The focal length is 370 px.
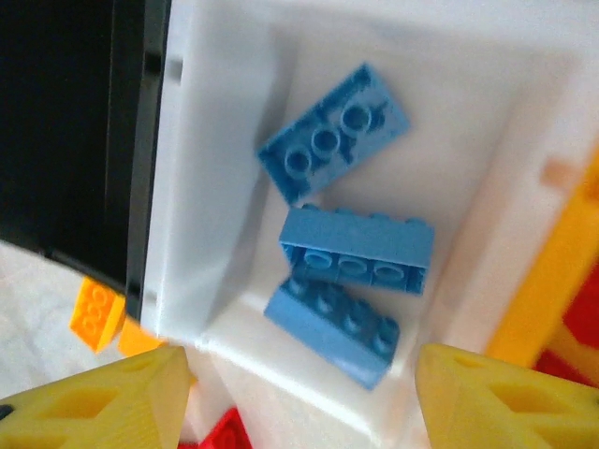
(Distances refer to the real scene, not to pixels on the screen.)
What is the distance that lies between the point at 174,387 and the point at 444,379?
60 millimetres

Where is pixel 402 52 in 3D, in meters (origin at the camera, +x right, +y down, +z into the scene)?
(0.046, -0.074, 0.157)

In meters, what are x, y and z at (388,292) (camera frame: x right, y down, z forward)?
(0.048, 0.034, 0.187)

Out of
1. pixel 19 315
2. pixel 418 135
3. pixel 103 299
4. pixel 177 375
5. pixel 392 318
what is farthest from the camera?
pixel 19 315

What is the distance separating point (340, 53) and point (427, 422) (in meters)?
0.15

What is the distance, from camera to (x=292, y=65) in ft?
0.57

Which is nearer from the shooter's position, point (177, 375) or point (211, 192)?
point (177, 375)

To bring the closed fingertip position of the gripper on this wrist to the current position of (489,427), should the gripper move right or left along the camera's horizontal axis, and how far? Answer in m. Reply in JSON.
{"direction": "right", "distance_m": 0.030}

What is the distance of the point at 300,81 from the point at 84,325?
238mm

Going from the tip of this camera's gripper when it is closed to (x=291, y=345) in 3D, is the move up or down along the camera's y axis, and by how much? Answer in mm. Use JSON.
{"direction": "down", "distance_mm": 27}

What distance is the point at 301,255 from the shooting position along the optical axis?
0.571 ft

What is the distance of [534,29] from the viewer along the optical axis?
0.264 ft

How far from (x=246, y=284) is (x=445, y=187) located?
0.12 meters

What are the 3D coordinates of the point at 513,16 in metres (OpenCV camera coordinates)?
(0.049, -0.047, 0.081)

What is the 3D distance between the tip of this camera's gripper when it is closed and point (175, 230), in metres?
0.07

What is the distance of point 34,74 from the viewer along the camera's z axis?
0.19 m

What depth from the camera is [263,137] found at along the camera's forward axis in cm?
17.4

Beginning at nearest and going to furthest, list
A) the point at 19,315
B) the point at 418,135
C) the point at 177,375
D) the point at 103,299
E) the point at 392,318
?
the point at 177,375 → the point at 418,135 → the point at 392,318 → the point at 103,299 → the point at 19,315

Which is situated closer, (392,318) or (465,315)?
(465,315)

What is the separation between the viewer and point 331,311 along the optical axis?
17.7 centimetres

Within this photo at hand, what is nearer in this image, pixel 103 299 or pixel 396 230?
pixel 396 230

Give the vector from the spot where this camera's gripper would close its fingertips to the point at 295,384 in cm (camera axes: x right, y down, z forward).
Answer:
(-0.1, 4.2, 8.3)

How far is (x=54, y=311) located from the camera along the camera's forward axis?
0.32 metres

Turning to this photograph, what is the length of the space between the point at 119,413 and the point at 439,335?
9.5 cm

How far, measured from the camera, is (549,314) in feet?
0.30

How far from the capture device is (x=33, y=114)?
19.2 centimetres
